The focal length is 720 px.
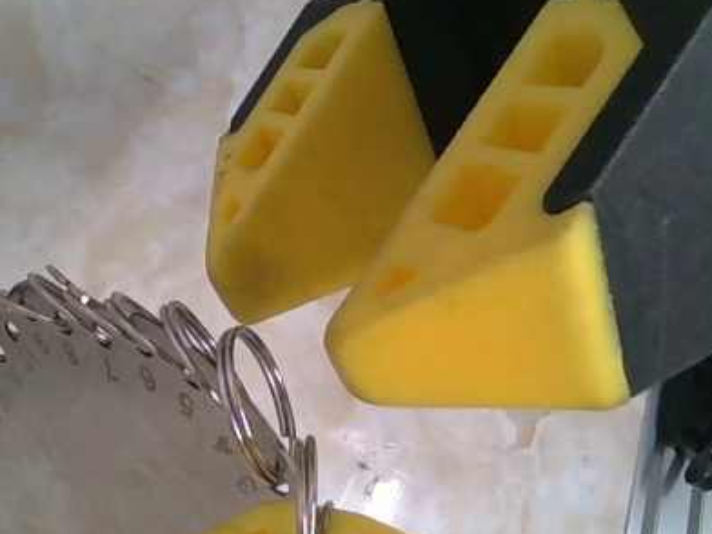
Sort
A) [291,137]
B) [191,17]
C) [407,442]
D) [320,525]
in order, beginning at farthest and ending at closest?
1. [191,17]
2. [407,442]
3. [291,137]
4. [320,525]

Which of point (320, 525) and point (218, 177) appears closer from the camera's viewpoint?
point (320, 525)

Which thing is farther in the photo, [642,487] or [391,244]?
[642,487]

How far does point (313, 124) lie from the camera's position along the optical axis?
5.16 inches

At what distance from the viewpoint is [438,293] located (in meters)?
0.09

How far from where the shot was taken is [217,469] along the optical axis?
0.10 meters

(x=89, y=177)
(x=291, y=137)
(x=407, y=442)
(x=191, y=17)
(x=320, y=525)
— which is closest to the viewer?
(x=320, y=525)

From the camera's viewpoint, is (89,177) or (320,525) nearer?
(320,525)

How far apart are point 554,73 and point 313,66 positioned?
56 millimetres

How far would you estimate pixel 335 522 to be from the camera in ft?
0.28

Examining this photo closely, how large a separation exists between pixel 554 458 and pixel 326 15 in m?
0.28

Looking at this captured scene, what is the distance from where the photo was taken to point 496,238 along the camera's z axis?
9.0 cm

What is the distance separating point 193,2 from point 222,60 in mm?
37

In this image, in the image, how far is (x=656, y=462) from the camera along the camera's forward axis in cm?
39.7

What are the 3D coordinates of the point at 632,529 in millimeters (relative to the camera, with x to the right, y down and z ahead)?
(142, 135, 371)

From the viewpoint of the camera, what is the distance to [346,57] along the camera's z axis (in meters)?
0.13

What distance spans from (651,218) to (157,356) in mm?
68

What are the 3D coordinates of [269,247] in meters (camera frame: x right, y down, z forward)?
(-0.016, -0.003, 0.131)

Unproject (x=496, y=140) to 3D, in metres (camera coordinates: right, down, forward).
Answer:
(0.019, -0.018, 0.102)

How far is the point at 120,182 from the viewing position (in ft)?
1.03

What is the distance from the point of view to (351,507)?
0.30m

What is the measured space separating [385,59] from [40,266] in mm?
201
